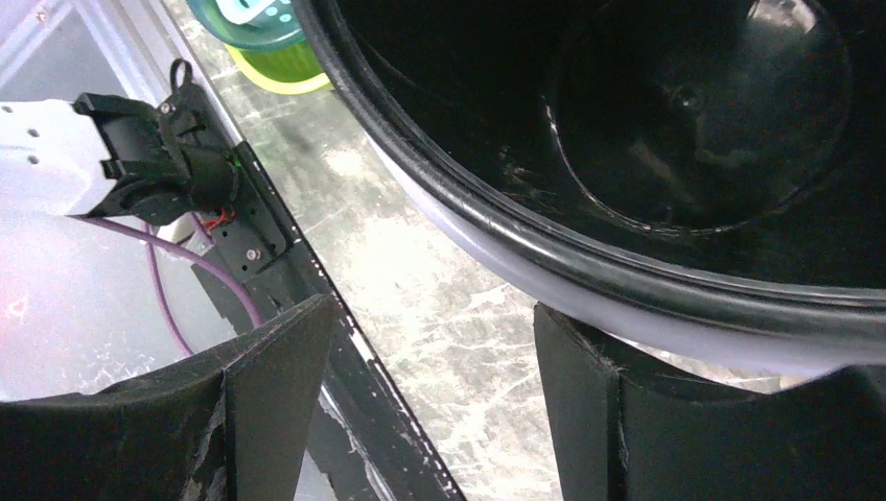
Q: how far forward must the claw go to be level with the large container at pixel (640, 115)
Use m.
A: Looks like 0.133 m.
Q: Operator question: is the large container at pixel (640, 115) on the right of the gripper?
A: yep
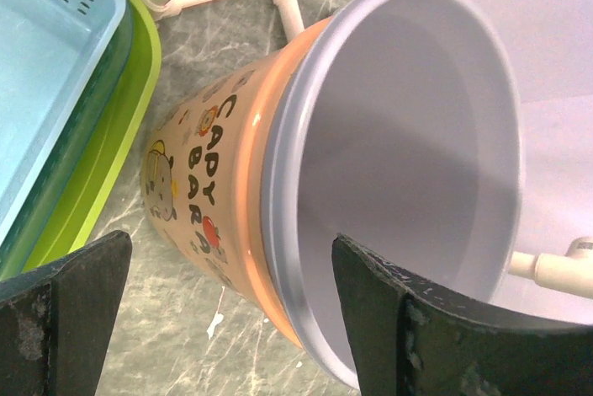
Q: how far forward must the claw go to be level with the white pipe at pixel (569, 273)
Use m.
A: Looks like 0.077 m.
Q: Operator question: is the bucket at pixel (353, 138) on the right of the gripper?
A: yep
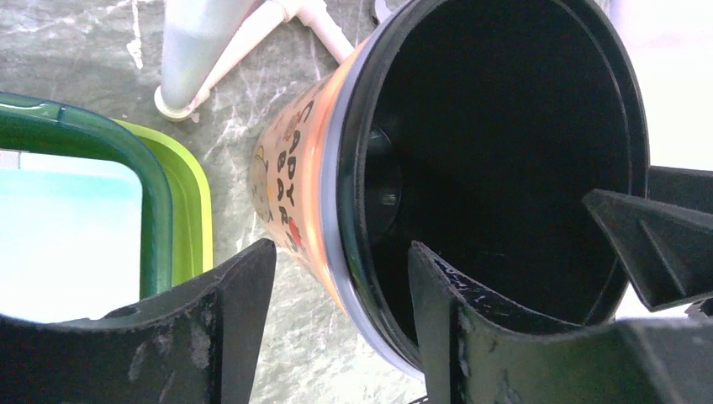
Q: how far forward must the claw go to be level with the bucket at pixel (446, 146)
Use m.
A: Looks like 0.188 m.
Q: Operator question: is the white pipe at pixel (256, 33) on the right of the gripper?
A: nope
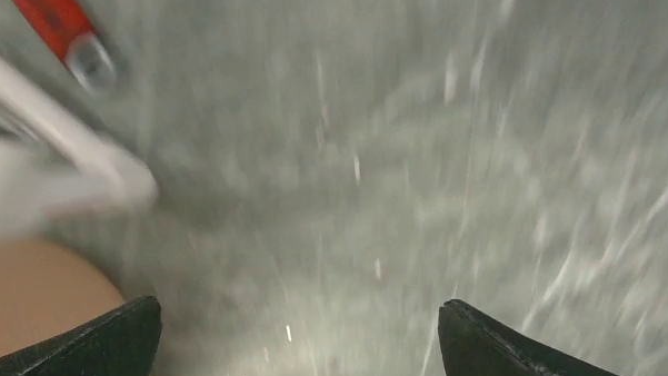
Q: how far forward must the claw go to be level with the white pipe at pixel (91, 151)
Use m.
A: Looks like 0.179 m.
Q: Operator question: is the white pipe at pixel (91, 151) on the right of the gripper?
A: nope
